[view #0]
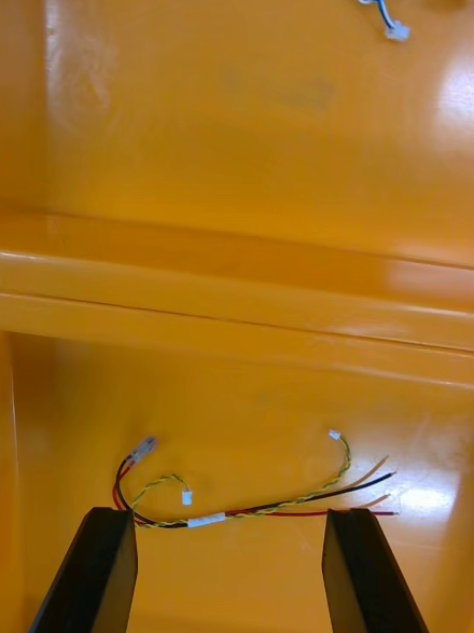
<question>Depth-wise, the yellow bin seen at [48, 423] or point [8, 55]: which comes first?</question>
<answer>Point [8, 55]</answer>
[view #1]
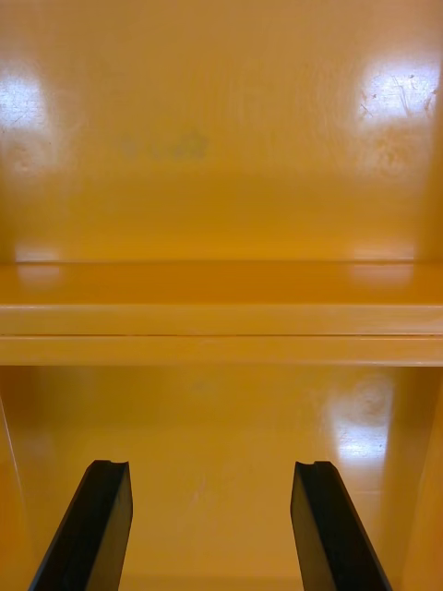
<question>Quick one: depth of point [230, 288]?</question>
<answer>18.1 centimeters</answer>
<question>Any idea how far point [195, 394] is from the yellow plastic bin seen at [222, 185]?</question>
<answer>13.9 centimeters</answer>
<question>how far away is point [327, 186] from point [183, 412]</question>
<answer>17.4 centimeters</answer>
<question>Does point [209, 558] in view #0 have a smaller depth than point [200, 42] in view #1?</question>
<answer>No</answer>
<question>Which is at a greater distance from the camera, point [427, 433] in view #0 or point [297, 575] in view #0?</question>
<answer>Point [297, 575] in view #0</answer>
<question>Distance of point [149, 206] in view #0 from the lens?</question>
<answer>20.0 centimeters</answer>
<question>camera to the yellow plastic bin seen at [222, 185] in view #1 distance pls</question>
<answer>20.8 centimeters</answer>
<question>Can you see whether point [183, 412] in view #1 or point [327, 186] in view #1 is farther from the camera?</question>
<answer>Point [183, 412] in view #1</answer>
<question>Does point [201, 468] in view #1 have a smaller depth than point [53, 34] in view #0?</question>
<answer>No</answer>
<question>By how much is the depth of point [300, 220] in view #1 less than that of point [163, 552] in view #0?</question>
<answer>6.1 centimeters</answer>
